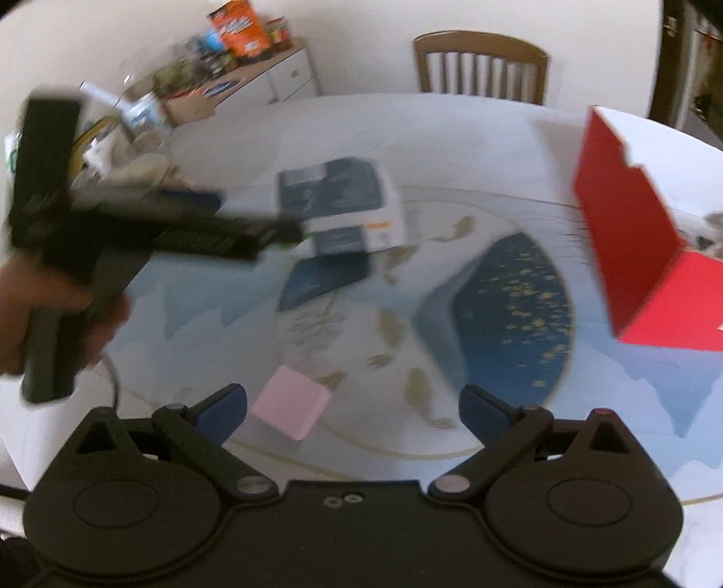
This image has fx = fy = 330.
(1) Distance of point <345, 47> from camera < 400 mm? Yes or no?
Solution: no
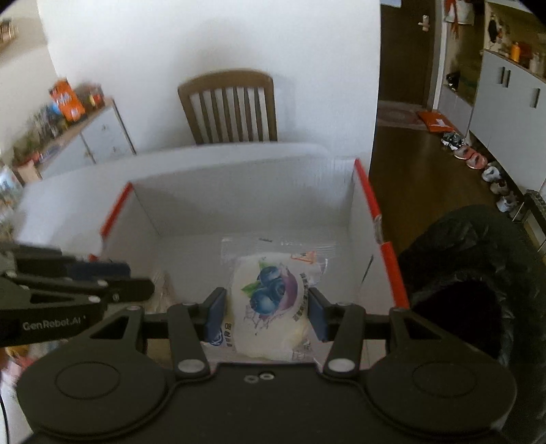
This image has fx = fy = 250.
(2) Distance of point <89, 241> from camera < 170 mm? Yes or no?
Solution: no
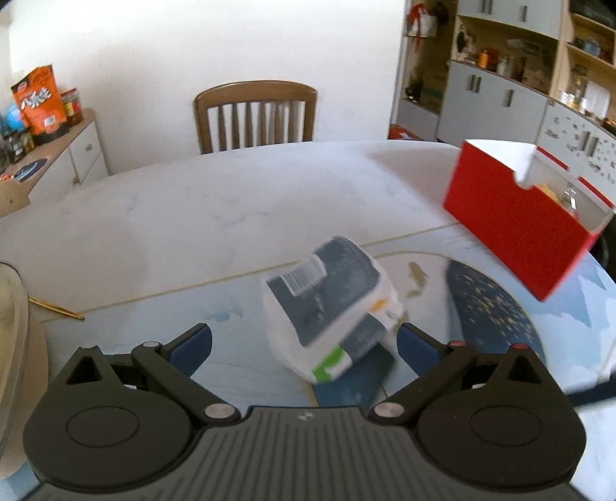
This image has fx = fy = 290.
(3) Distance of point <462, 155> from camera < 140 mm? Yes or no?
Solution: no
